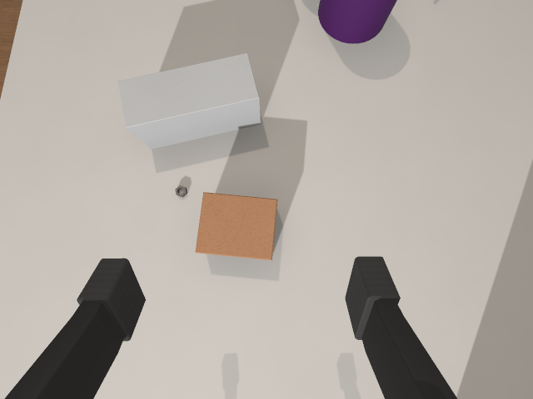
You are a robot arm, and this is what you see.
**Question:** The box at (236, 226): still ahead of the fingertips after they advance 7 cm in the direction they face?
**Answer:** yes

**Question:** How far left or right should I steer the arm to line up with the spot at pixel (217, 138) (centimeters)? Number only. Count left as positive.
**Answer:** 3.9

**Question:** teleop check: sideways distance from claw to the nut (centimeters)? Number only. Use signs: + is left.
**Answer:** 7.5

